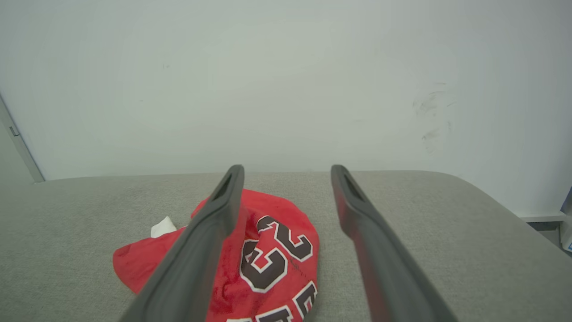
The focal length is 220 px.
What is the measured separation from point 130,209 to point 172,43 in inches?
18.28

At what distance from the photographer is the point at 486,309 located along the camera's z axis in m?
0.204

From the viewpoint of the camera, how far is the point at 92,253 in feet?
0.948

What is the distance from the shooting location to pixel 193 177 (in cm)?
50.2

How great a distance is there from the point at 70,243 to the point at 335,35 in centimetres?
67.9

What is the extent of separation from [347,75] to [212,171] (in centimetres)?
51.8

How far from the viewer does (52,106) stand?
0.696 meters

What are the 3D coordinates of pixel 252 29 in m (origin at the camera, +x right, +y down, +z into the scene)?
(-0.086, -0.342, 0.566)

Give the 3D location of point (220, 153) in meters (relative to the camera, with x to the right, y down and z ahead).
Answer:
(-0.211, -0.018, 0.709)

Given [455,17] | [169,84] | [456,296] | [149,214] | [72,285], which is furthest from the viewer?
[169,84]

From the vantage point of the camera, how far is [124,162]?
0.761 metres

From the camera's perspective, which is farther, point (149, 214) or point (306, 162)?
point (306, 162)

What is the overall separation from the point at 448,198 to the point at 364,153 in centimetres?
30.9

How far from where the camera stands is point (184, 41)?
0.591 m

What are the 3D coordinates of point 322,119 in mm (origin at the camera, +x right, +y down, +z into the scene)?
(110, -118, 640)

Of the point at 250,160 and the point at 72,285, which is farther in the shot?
the point at 250,160

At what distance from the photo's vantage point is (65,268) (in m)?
0.268

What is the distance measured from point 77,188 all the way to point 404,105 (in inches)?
33.83

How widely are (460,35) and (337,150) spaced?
42.8cm

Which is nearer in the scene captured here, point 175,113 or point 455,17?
point 455,17

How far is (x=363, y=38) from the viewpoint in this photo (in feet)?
1.811

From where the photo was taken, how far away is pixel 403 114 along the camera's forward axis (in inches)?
24.20

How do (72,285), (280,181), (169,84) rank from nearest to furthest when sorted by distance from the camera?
(72,285), (280,181), (169,84)
